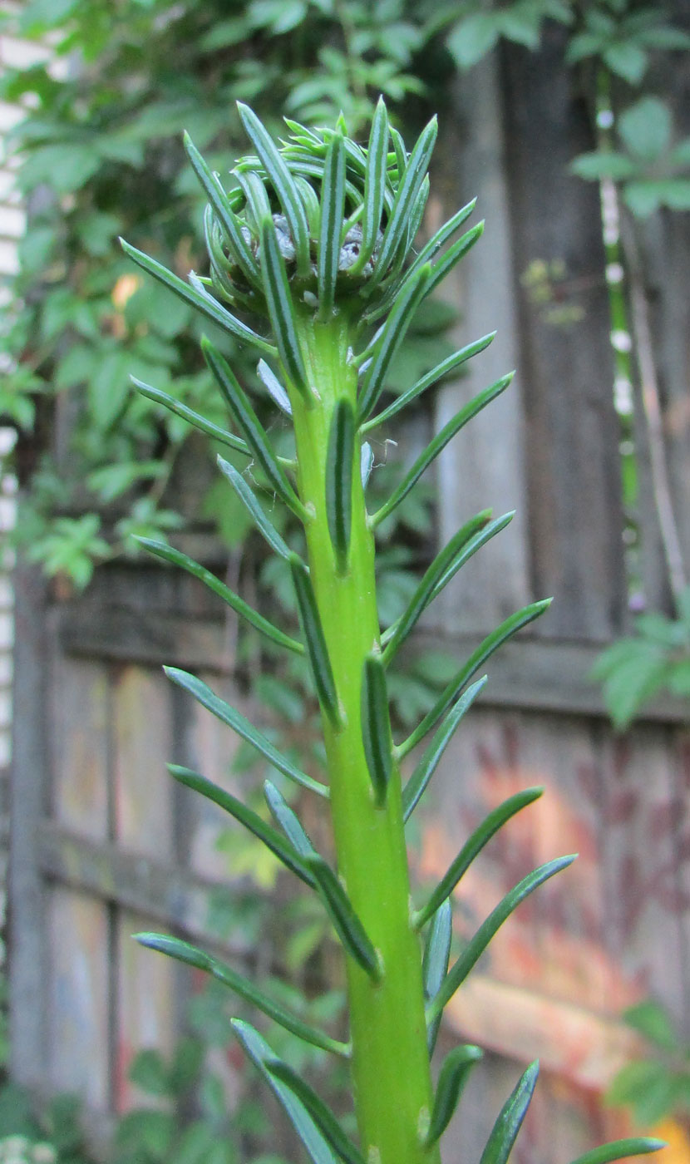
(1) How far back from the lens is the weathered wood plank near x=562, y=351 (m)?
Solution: Roughly 1.611m from the viewpoint.
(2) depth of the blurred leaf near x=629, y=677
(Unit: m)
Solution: 1.411m from the camera.
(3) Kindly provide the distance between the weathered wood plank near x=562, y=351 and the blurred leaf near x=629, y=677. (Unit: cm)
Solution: 42.3cm or so.
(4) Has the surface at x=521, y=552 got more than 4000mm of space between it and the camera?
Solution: no
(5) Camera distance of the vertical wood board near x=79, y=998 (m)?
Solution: 2.465m.
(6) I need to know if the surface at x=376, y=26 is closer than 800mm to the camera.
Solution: no
